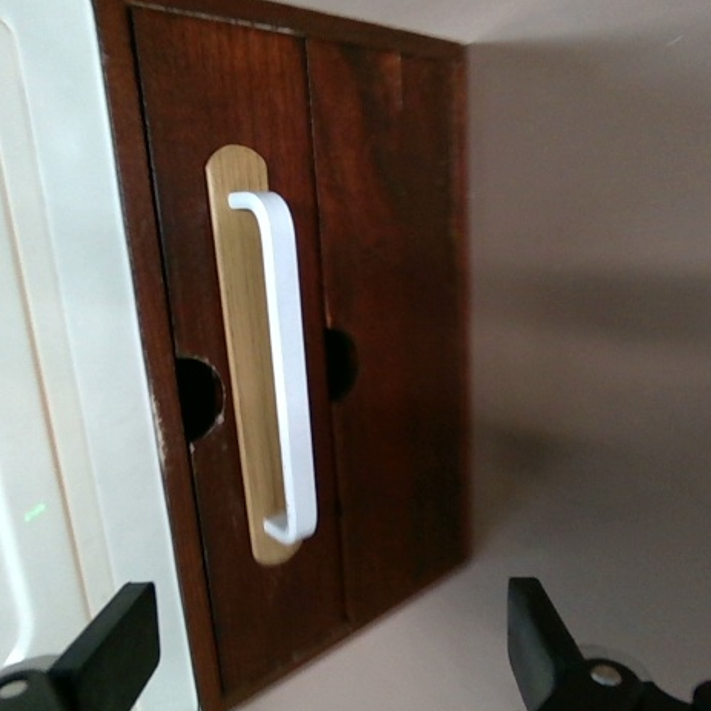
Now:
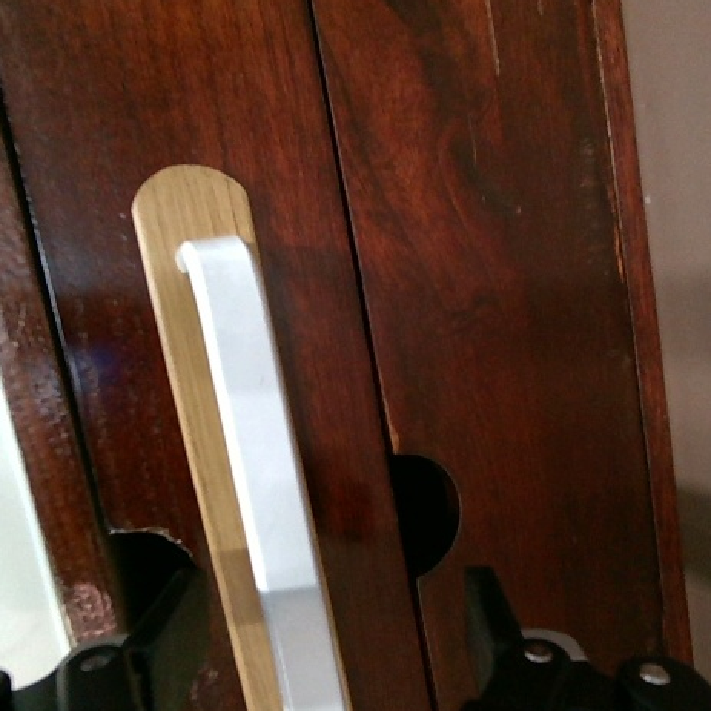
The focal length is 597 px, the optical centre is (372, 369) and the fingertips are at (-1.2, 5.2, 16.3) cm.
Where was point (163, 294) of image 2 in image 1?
[219, 219]
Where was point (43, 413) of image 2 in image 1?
[150, 281]
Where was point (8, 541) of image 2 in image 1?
[126, 355]
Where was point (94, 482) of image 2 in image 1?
[172, 326]
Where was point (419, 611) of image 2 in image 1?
[332, 424]
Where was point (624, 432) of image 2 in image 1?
[448, 332]
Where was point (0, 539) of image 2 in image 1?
[123, 353]
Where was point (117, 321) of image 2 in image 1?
[191, 232]
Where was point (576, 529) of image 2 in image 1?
[419, 385]
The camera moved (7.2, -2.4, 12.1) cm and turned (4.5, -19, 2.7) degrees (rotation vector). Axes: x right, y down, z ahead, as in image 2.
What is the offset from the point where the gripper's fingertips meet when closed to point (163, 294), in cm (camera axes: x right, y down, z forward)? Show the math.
In image 1: (219, 219)
Lens distortion: small
Without the rotation = (219, 219) rotated by (-4.5, 19, -2.7) degrees = (416, 274)
Shift in x = 416 - 163 = 253 px
Pixels from centre = 416 - 372 = 44 px
Depth = (focal length * move right - pixels from centre * move ahead) / shift = (597 * 7.2 - 44 * 12.1) / 253 = (4298.4 - 532.4) / 253 = 3766 / 253 = 14.9 cm
Right of the camera = (x - centre x) * depth / focal length = (163 - 372) * 14.9 / 597 = -5.2 cm
Down from the camera = (y - centre y) * depth / focal length = (294 - 369) * 14.9 / 597 = -1.9 cm
From the fingertips = (right, down, depth) - fingertips = (-5.2, -1.9, 14.9) - (-1.2, 5.2, 16.3) = (-4.0, -7.1, -1.4) cm
Is that point where the fingertips would close? no
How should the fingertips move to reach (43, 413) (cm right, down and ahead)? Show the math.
In image 1: (150, 281)
Lens distortion: small
Without the rotation = (150, 281) rotated by (-4.5, 19, -2.7) degrees = (356, 338)
Shift in x = 356 - 43 = 313 px
Pixels from centre = 356 - 372 = -16 px
Depth = (focal length * move right - pixels from centre * move ahead) / shift = (597 * 7.2 - (-16) * 12.1) / 313 = (4298.4 - (-193.6)) / 313 = 4492 / 313 = 14.4 cm
Right of the camera = (x - centre x) * depth / focal length = (43 - 372) * 14.4 / 597 = -7.9 cm
Down from the camera = (y - centre y) * depth / focal length = (413 - 369) * 14.4 / 597 = 1.1 cm
From the fingertips = (right, down, depth) - fingertips = (-7.9, 1.1, 14.4) - (-1.2, 5.2, 16.3) = (-6.7, -4.1, -1.9) cm
Is that point where the fingertips would close? no
